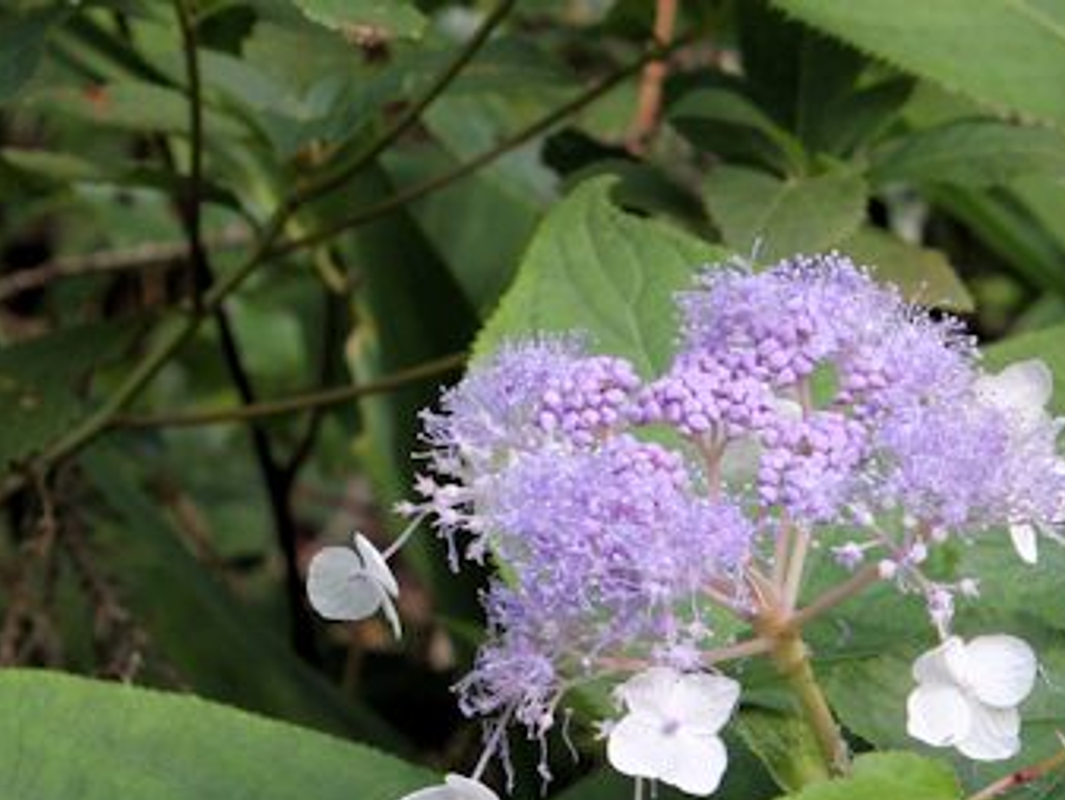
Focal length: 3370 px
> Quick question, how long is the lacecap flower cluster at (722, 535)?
around 12.9 centimeters
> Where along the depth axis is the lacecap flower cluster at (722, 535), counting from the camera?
around 56.3 centimeters
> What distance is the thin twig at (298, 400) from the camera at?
around 84.6 centimeters
